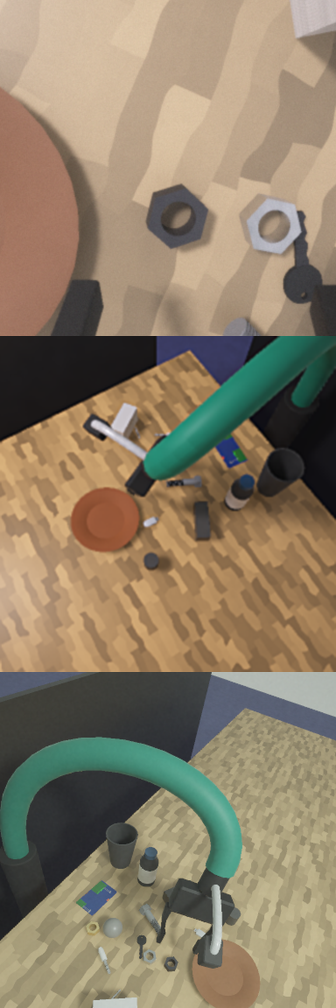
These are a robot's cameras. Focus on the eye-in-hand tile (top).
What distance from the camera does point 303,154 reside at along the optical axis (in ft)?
0.68

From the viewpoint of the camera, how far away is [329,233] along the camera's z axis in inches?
8.47

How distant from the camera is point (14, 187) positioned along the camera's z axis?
183 millimetres

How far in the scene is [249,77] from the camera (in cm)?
19.8

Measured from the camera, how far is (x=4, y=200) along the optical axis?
7.38 inches

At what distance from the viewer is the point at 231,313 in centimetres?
21.4

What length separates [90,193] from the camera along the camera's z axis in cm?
19.6

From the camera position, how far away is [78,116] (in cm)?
19.1

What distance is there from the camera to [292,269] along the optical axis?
0.21 meters
